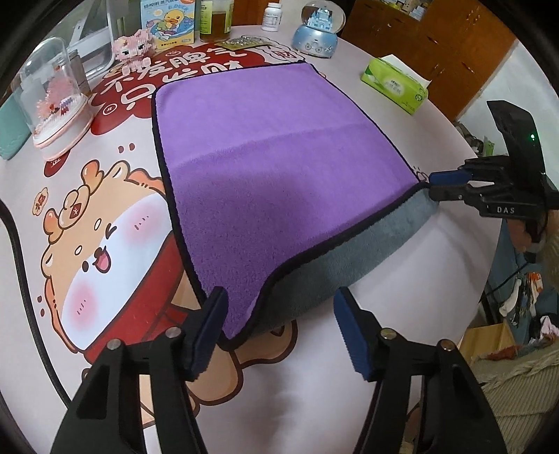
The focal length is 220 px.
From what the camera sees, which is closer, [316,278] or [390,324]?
[316,278]

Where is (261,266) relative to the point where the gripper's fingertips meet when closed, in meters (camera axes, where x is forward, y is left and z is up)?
(0.029, 0.012, 0.012)

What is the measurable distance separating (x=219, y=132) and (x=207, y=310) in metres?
0.184

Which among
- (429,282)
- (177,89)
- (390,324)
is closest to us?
(390,324)

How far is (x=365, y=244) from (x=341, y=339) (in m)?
0.079

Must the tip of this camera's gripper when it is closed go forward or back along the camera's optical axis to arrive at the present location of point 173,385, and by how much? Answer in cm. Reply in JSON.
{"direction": "back", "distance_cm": 8.3}

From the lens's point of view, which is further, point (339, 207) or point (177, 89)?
point (177, 89)

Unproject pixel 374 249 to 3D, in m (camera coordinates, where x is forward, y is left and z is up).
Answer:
(0.165, -0.080, -0.011)

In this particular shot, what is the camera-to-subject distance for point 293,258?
5.62 inches

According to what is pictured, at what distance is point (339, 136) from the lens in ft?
0.771

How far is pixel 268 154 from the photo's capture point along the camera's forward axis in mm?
201

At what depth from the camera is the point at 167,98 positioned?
0.695 ft

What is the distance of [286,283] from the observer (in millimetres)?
134

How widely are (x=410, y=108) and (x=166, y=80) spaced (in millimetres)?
452

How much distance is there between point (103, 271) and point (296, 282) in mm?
158

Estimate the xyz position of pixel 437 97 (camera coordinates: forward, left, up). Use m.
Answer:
(0.567, -0.671, 0.583)

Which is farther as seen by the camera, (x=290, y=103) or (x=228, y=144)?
(x=290, y=103)

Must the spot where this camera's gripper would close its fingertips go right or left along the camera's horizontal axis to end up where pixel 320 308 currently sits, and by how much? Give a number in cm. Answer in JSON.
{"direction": "right", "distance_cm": 3.3}

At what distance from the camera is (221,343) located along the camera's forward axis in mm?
125

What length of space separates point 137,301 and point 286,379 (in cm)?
12.7

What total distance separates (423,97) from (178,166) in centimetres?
44.1

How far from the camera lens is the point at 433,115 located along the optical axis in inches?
15.16

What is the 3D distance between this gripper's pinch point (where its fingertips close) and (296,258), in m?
0.027

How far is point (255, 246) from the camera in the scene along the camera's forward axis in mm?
164

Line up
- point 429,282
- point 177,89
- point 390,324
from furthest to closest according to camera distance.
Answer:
point 177,89
point 429,282
point 390,324

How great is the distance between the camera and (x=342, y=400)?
133 mm

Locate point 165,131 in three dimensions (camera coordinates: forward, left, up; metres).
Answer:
(0.191, 0.123, 0.115)
